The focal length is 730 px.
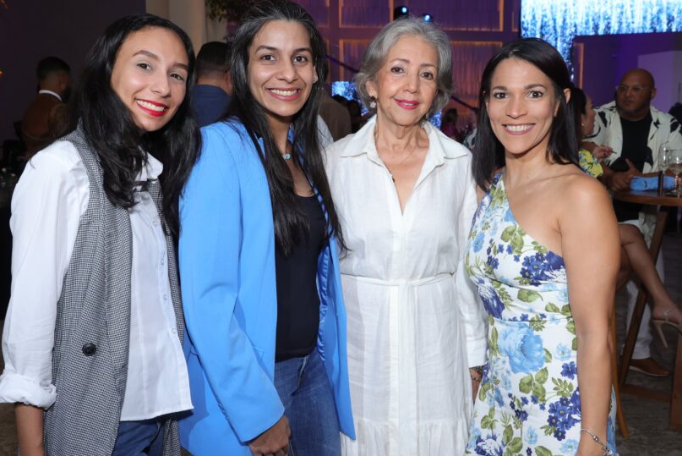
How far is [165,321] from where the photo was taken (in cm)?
155

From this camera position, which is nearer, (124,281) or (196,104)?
(124,281)

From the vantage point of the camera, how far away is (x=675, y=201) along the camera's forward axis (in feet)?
11.6

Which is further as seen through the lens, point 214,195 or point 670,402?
point 670,402

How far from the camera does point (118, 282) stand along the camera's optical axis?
4.67 ft

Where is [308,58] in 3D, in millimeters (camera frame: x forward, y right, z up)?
(1894, -85, 438)

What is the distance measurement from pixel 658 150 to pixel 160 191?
3.65 meters

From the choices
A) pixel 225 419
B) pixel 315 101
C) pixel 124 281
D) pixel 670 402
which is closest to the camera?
pixel 124 281

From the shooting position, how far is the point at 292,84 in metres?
1.84

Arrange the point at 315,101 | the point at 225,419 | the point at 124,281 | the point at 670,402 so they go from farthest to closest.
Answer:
1. the point at 670,402
2. the point at 315,101
3. the point at 225,419
4. the point at 124,281

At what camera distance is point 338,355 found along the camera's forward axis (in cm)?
196

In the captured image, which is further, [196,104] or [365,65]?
[196,104]

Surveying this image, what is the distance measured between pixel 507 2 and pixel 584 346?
15884 mm

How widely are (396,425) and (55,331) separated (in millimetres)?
1055

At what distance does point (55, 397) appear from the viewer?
1402 mm

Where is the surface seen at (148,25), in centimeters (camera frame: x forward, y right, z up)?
(158, -42, 44)

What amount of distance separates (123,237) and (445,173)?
105 centimetres

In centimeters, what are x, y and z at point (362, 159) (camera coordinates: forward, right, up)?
(217, 7, 20)

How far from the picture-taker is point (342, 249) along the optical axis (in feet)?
6.92

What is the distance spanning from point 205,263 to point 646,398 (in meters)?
3.39

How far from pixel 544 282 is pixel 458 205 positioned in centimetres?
46

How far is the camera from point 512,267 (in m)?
1.83

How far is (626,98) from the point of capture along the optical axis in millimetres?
4552
